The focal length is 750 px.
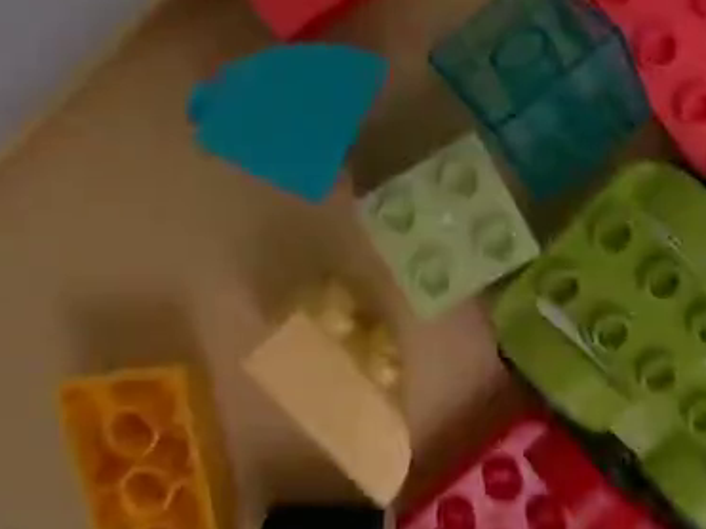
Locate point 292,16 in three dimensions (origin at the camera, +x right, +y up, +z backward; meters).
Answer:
(-0.012, 0.050, -0.154)

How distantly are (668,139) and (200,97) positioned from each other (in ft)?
0.355

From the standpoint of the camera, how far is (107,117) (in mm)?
187

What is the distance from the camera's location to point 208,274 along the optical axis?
0.195 m

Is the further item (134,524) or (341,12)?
(134,524)

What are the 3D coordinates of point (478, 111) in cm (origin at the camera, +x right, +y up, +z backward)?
(2.9, 3.5, -17.1)

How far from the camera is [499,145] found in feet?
0.565

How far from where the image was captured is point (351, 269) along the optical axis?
19.2cm

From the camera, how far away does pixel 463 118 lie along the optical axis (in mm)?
184

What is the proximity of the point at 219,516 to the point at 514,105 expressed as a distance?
12.6 centimetres

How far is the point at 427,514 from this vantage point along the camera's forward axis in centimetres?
18.7

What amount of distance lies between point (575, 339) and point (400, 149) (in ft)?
0.207

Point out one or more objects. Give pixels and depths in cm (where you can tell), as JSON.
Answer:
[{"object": "pale green brick", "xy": [450, 223], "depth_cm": 17.1}, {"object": "orange-yellow brick", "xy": [151, 488], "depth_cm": 18.8}, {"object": "clear teal brick", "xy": [545, 78]}]

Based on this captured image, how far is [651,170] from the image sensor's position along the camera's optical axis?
0.549 ft

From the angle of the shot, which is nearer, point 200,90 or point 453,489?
point 200,90

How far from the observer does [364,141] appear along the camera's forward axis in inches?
7.37

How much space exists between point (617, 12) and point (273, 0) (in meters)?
0.076

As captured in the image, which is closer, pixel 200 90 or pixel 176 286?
pixel 200 90
